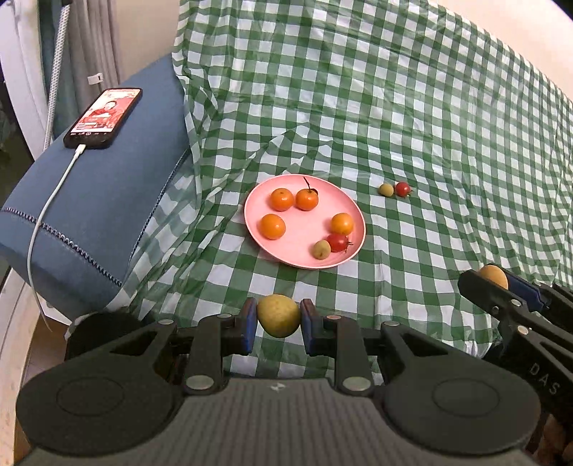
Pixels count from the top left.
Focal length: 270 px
How far does the yellow-green fruit at pixel x=279, y=315 lie from the point of view of this shot? (in cm) -> 12.3
How far does the phone at pixel x=104, y=118 lie from the point of view of this shot? (in cm) -> 28.4
How far does the small greenish fruit at pixel x=322, y=249 lie from the point of view of this shot? (in cm) -> 39.1
How far does the checked cloth at pixel x=413, y=107 lie from the point of view of this shot? (in cm) -> 60.0
How far does the blue cushion at pixel x=104, y=201 lie from the point of view of this shot? (in cm) -> 25.1
How far does point x=482, y=233 lie from the point of view of this shot? (in cm) -> 50.4
How far apart, point to point, are the blue cushion at pixel x=104, y=201 and the phone at pixel x=104, y=118? (in cm) -> 13.7
the depth at point x=389, y=413? (in cm) -> 4.6
